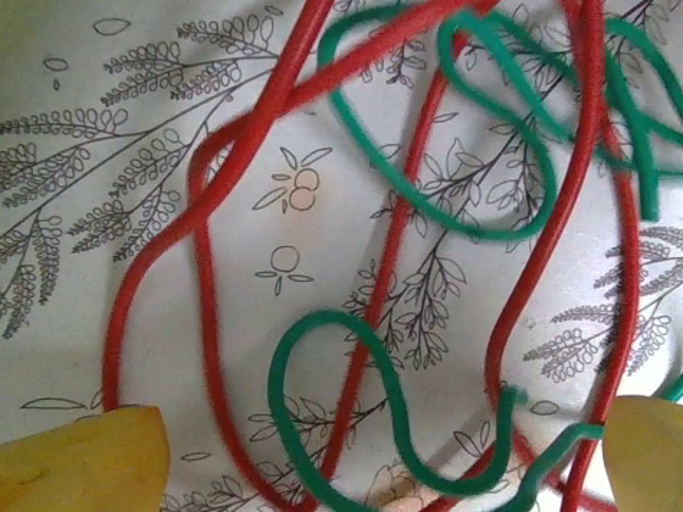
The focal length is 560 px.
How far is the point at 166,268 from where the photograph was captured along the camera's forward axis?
115mm

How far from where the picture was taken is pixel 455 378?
120mm

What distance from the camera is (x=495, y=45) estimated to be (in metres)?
0.114

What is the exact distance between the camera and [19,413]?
11.5 cm

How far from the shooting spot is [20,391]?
0.115 metres

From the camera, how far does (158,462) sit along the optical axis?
95 millimetres

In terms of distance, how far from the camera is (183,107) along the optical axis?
11.3 centimetres

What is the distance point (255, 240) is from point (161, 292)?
21mm

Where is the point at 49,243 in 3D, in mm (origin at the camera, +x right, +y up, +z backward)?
(-58, 3, -113)

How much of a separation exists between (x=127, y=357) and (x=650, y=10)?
134mm

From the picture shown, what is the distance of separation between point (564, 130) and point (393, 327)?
56mm

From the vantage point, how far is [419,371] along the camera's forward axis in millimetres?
119

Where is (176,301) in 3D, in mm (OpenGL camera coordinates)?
(-33, -9, -115)

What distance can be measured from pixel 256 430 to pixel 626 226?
0.090 meters

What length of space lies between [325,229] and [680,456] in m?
0.073

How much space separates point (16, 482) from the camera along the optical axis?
0.075 m

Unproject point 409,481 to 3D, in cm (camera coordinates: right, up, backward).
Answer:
(1.4, -4.8, -12.0)

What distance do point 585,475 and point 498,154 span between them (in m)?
0.073
